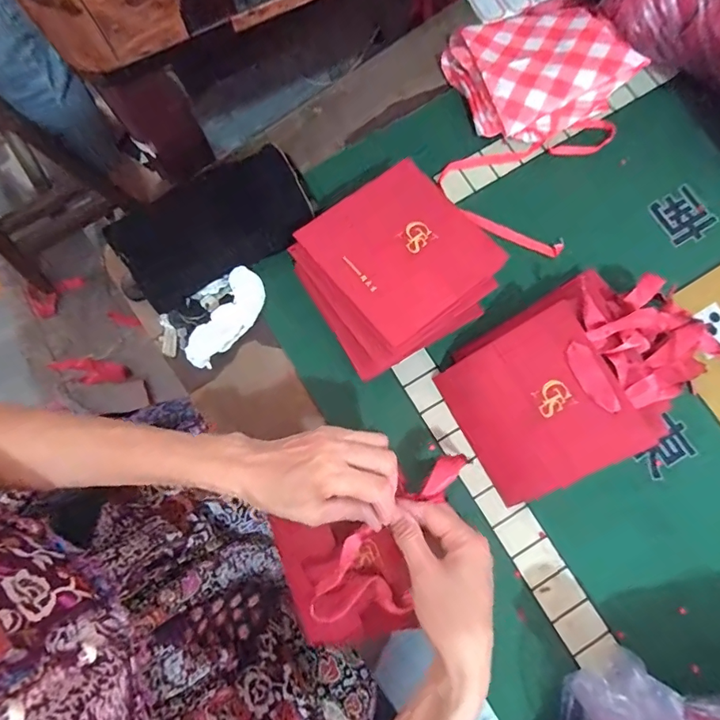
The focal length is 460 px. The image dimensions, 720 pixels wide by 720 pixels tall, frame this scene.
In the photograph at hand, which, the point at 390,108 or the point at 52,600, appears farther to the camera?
the point at 390,108

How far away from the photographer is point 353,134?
52.3 cm

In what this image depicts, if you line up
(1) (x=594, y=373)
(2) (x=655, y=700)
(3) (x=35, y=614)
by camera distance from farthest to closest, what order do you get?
(1) (x=594, y=373)
(2) (x=655, y=700)
(3) (x=35, y=614)

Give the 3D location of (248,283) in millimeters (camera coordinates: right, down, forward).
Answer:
(-112, -77, 467)

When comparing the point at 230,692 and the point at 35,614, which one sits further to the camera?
the point at 230,692

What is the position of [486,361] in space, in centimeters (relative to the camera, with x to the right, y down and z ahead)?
(11.8, 0.2, 43.0)

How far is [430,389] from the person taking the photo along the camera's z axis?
1.508ft

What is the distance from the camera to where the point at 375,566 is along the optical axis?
403 mm

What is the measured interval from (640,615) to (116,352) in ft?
3.274

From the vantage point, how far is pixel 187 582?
0.427 m

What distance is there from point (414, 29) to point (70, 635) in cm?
65.4

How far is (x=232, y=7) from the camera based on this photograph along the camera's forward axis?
14.50 inches

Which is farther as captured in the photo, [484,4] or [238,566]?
[484,4]

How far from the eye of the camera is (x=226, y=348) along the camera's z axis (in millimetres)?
467

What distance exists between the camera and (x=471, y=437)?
44.3cm

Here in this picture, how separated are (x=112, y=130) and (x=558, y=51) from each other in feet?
2.611

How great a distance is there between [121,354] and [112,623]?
790 millimetres

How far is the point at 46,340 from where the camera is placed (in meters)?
0.973

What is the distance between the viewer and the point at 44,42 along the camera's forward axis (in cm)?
64.1

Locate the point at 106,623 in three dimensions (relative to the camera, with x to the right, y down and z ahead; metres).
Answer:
(-0.170, 0.177, 0.312)

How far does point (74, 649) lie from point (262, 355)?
27.4 centimetres

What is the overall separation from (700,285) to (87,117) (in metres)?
0.970

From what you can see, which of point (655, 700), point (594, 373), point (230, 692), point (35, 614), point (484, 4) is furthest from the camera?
point (484, 4)
